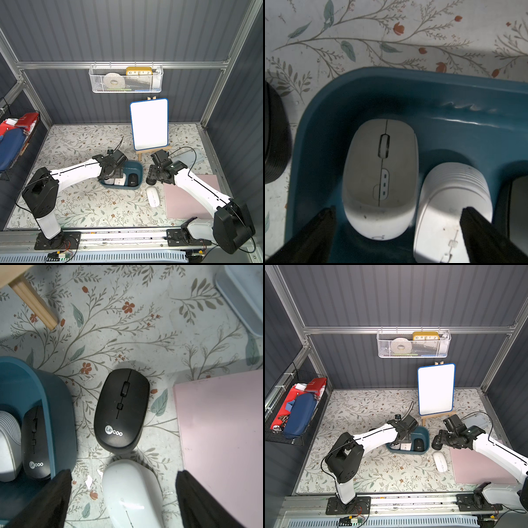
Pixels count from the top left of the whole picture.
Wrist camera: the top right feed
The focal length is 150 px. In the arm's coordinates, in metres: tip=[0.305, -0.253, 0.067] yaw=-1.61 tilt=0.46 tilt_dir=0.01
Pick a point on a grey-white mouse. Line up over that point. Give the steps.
Grey-white mouse: at (380, 173)
Where the gripper would land: (396, 201)
Offset right in the picture ≈ -0.012 m
Offset up in the picture ≈ 0.021 m
Picture right, in the arm's axes = (cos(yaw), sin(yaw)) = (cos(-1.61), sin(-1.61)) = (-0.039, -0.999)
Picture up, in the arm's axes = (-sin(yaw), cos(yaw)) = (0.999, -0.039)
Move = offset right × picture right + offset up × picture up = -0.012 × (-0.039, -0.999) + 0.021 × (0.999, -0.039) = (0.021, 0.011) m
Target = tip + move = (0.305, -0.253) + (0.021, 0.011) = (0.326, -0.242) m
Length of the move = √(0.021² + 0.011²) = 0.024 m
Lined up before moving (within 0.02 m)? 0.024 ≥ 0.02, so no
